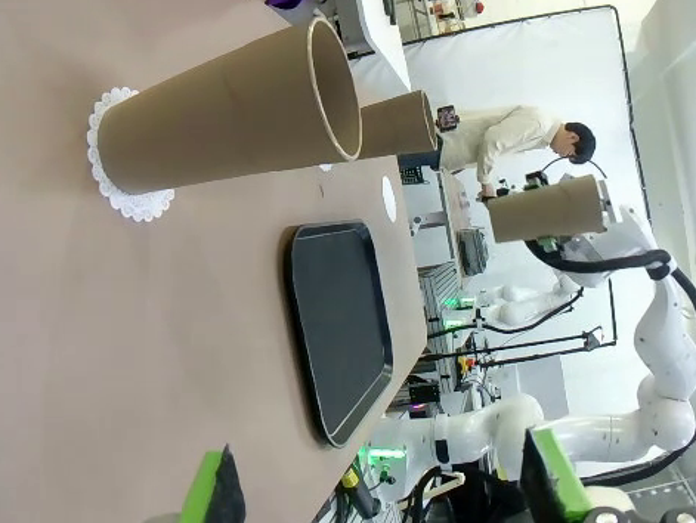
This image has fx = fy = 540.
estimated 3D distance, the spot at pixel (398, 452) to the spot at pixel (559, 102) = 3.04 metres
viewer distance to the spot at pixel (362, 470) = 1.05 metres
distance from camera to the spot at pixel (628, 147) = 3.34 metres
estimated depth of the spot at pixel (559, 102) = 3.37 metres
